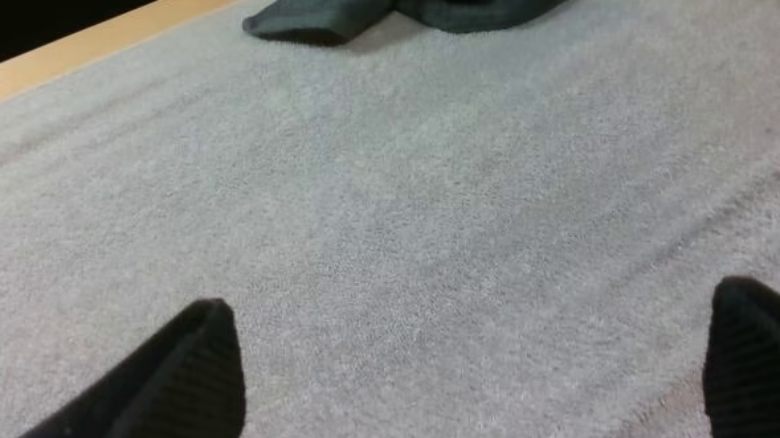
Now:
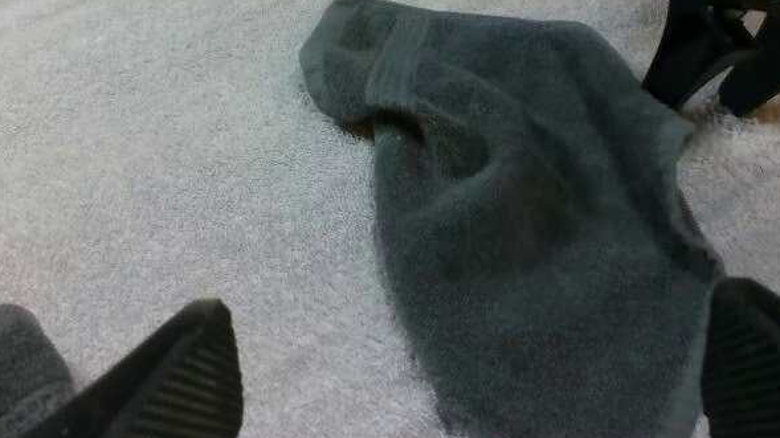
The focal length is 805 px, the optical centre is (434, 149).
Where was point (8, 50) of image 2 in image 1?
[64, 180]
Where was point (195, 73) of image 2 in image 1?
[240, 191]
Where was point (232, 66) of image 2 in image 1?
[275, 182]
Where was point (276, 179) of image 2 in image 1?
[321, 291]
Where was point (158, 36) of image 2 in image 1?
[204, 157]
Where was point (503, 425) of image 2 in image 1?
out of view
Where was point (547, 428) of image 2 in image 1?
out of view
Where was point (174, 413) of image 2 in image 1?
on the gripper
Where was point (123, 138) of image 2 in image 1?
[175, 259]
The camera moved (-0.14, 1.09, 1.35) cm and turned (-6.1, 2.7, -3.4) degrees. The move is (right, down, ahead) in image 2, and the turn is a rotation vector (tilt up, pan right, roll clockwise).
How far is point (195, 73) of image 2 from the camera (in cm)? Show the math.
Same point in image 1: (240, 191)
Lens distortion: small
Corrected for the turn = (240, 191) rotated by (6.1, -2.7, 3.4) degrees = (200, 92)
Parallax in y = 92 − 73 = 19 px
Pixels from centre = 92 − 149 = -57 px
Depth = (focal length × move down − pixels from centre × move ahead) ÷ parallax = (805 × 1.09 − (-57) × 1.35) ÷ 19 = (877.45 − (-76.95)) ÷ 19 = 954.4 ÷ 19 = 50.2 cm
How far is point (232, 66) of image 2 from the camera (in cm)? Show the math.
Same point in image 1: (275, 182)
Lens distortion: small
Corrected for the turn = (275, 182) rotated by (6.1, -2.7, 3.4) degrees = (236, 85)
Parallax in y = 85 − 66 = 19 px
Pixels from centre = 85 − 149 = -64 px
Depth = (focal length × move down − pixels from centre × move ahead) ÷ parallax = (805 × 1.09 − (-64) × 1.35) ÷ 19 = (877.45 − (-86.4)) ÷ 19 = 963.85 ÷ 19 = 50.7 cm
